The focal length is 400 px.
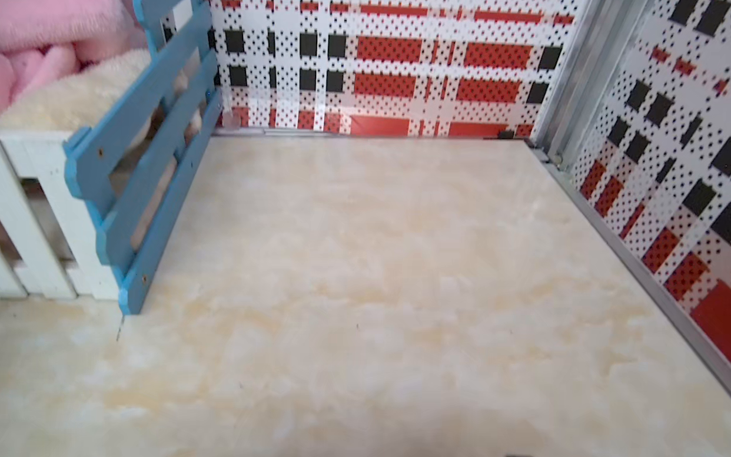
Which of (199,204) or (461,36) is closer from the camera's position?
(199,204)

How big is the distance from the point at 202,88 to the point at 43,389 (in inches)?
11.22

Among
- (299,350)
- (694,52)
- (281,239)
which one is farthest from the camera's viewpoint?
(694,52)

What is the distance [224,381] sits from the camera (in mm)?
200

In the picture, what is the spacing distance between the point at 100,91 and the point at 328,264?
177 millimetres

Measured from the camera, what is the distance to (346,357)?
22.5cm

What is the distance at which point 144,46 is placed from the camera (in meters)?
0.294

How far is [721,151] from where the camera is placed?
349 mm

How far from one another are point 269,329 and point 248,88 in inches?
11.96

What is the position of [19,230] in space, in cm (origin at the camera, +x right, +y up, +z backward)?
(-19.1, -0.1, -19.3)

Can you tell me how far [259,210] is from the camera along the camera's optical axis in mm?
322

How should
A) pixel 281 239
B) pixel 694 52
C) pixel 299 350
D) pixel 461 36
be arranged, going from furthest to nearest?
pixel 461 36, pixel 694 52, pixel 281 239, pixel 299 350

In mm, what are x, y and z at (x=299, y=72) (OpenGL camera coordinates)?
(-76, 156, -444)

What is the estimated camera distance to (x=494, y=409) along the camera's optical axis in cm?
21.5

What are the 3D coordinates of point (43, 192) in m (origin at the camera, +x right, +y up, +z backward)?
(-0.167, 0.018, -0.185)

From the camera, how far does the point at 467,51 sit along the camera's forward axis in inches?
18.00

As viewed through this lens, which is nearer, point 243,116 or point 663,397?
point 663,397

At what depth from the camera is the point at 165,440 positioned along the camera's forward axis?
171 millimetres

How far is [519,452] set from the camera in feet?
0.651

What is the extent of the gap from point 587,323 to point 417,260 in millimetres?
113

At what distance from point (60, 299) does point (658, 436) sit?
13.72 inches

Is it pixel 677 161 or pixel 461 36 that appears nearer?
pixel 677 161

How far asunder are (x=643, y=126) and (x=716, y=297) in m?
0.155
